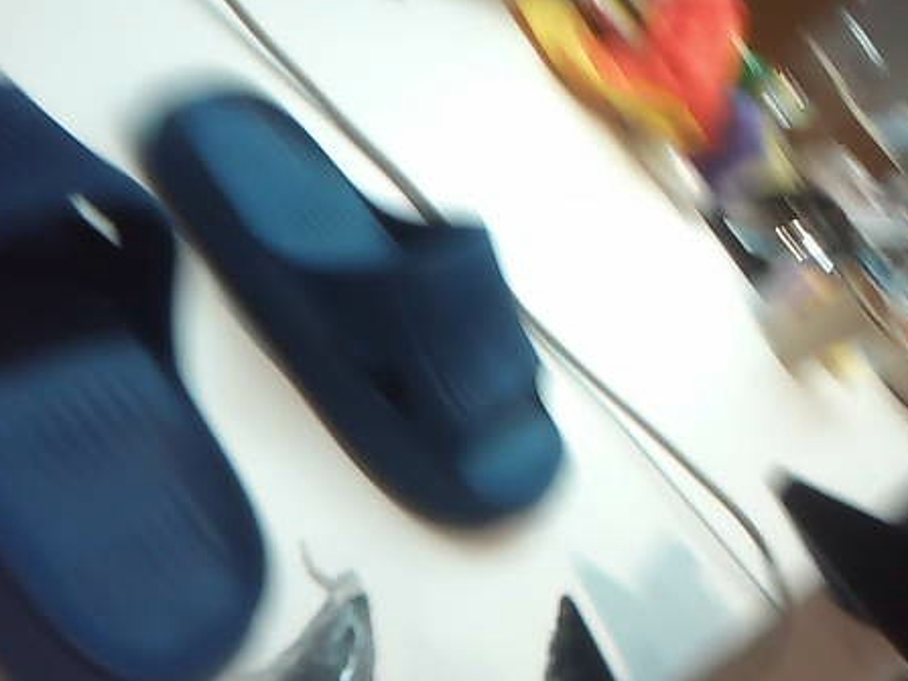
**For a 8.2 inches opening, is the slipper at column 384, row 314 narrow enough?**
yes

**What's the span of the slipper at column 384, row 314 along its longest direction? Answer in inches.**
9.8

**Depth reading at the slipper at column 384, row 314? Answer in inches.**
15.8

